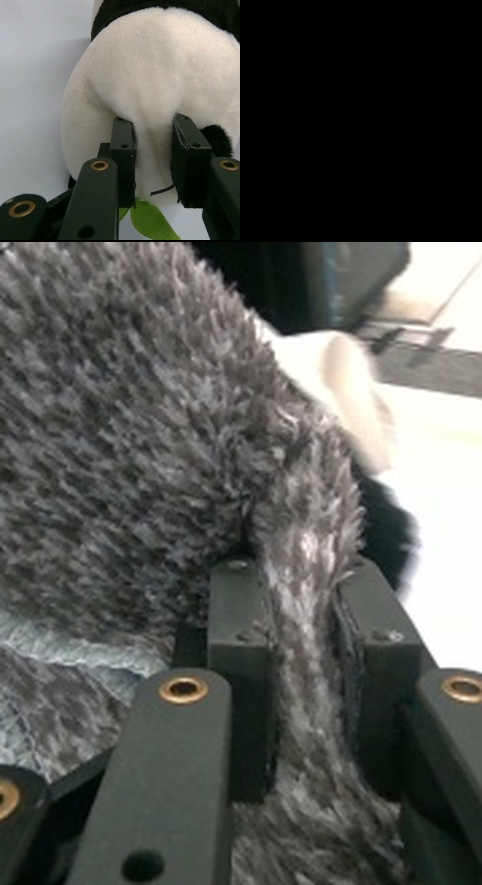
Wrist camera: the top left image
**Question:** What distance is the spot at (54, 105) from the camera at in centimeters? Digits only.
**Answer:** 19.3

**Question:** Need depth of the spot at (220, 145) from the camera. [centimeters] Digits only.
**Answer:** 10.1

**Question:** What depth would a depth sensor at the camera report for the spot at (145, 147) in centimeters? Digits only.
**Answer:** 10.2

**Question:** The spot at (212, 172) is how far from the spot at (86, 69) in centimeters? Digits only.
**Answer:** 7.3

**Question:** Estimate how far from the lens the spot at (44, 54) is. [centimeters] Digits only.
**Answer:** 21.8

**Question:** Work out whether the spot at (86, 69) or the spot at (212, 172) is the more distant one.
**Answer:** spot at (86, 69)

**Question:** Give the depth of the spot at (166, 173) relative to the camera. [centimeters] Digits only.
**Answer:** 11.0

